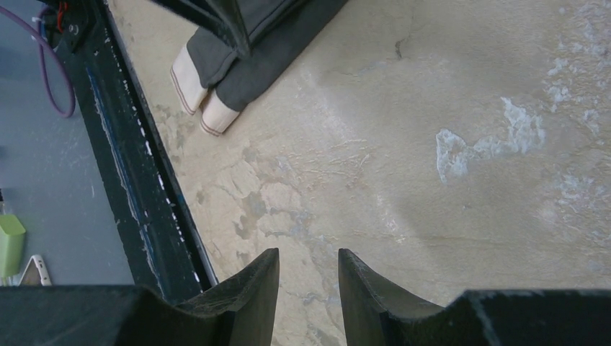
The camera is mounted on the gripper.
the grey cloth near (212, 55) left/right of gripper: Left.
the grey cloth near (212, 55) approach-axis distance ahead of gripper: 7.3 in.
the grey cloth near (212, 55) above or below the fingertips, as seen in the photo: Above.
